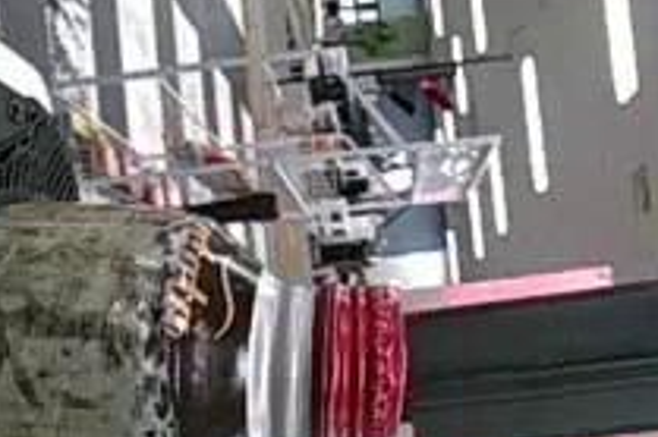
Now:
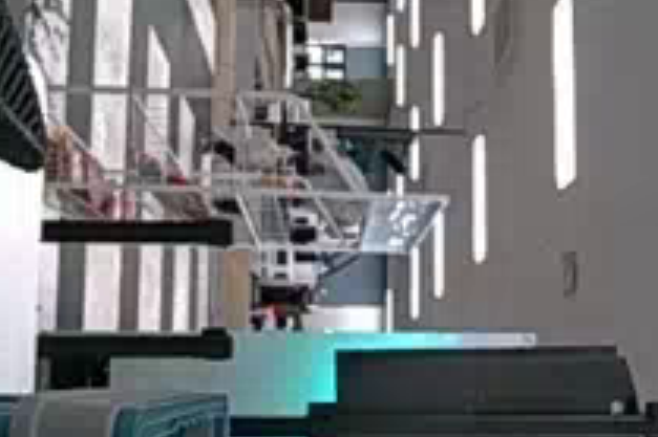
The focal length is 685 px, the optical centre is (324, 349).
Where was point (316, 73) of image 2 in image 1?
[349, 17]
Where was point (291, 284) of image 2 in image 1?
[349, 239]
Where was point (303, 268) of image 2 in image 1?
[359, 222]
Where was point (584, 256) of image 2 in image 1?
[652, 168]
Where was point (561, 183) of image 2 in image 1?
[623, 97]
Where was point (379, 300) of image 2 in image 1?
[441, 243]
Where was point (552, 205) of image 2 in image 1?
[614, 122]
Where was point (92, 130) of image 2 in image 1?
[127, 119]
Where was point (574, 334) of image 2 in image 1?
[653, 257]
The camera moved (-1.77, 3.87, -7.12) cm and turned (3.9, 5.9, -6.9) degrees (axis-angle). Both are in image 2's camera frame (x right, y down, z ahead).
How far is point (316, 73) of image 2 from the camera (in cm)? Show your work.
In image 1: (349, 17)
Lens distortion: small
Corrected for the turn = (349, 17) rotated by (-3.9, -5.9, 6.9) degrees = (315, 74)
Parallax in x = 315 - 316 = -1 px, too small to triangulate
Depth by eye ≈ 619.0 cm
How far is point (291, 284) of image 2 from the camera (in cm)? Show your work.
In image 1: (349, 239)
Lens distortion: small
Corrected for the turn = (349, 239) rotated by (-3.9, -5.9, 6.9) degrees = (289, 286)
Parallax in x = 289 - 291 = -2 px, too small to triangulate
Depth by eye ≈ 589.7 cm
